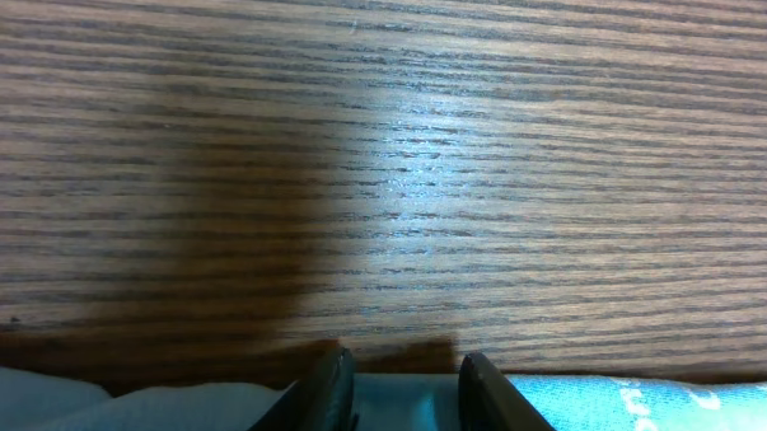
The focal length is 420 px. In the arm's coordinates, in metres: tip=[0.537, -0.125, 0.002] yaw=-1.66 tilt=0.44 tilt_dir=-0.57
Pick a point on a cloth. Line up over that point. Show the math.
Cloth: at (608, 412)
Where the gripper would land: (398, 356)
Offset right in the picture ≈ 0.053 m
Offset up in the picture ≈ -0.015 m
Picture right, in the arm's axes = (cos(yaw), sin(yaw)) = (cos(-1.66), sin(-1.66)) = (-0.089, -0.996)
Picture up, in the arm's axes = (-sin(yaw), cos(yaw)) = (0.996, -0.089)
Move = offset right · picture right + offset up · picture up = 0.053 · (-0.089, -0.996) + (-0.015) · (0.996, -0.089) = (-0.020, -0.051) m
Goal = tip + move = (0.537, -0.125) + (-0.020, -0.051) = (0.517, -0.176) m
Distance to move = √((-0.020)² + (-0.051)²) = 0.055 m
Lined up before the move (within 0.02 m)? 0.055 ≥ 0.02, so no
